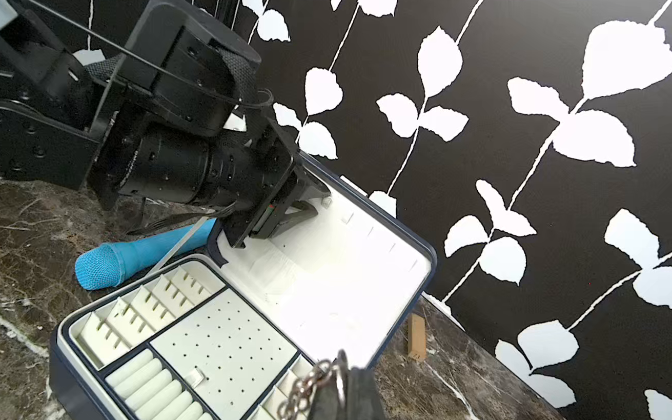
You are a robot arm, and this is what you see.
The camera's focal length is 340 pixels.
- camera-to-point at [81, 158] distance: 7 inches
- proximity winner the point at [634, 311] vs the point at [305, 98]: the point at [634, 311]
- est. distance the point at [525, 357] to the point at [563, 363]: 2 inches
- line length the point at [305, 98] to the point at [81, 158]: 23 inches
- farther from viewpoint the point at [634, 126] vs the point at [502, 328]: the point at [502, 328]
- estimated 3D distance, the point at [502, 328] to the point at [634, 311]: 7 inches
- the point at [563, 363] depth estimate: 22 inches
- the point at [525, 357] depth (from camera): 24 inches
